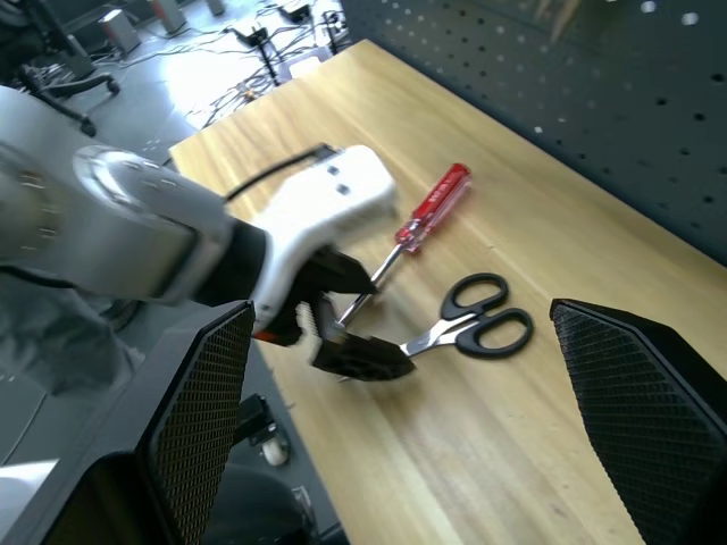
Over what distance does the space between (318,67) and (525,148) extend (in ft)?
1.036

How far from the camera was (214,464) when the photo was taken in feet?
0.257

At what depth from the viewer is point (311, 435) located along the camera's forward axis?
0.965ft

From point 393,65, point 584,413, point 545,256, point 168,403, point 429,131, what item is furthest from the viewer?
point 393,65

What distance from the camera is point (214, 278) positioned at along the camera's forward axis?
8.53 inches

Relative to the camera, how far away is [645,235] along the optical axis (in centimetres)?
30.9

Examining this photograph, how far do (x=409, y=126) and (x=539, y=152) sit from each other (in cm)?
13.4

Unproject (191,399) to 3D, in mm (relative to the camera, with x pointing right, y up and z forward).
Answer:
(-26, -20, 70)

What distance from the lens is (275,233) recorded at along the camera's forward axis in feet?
0.750

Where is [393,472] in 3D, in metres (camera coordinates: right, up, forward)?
(0.021, -0.120, 0.269)

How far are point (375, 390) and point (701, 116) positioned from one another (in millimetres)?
249

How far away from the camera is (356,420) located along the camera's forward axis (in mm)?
293

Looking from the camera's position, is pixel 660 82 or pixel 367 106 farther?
pixel 367 106

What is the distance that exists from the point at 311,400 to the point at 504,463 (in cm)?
12.9

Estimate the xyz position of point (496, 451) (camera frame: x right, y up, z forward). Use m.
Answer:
(0.080, -0.104, 0.261)

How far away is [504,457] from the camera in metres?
0.258

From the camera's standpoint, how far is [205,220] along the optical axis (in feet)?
0.650

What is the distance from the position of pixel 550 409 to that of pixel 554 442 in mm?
19

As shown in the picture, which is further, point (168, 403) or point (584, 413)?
point (584, 413)

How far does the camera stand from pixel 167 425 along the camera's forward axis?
62 millimetres

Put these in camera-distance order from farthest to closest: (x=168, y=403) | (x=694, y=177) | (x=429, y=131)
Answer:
(x=429, y=131), (x=694, y=177), (x=168, y=403)
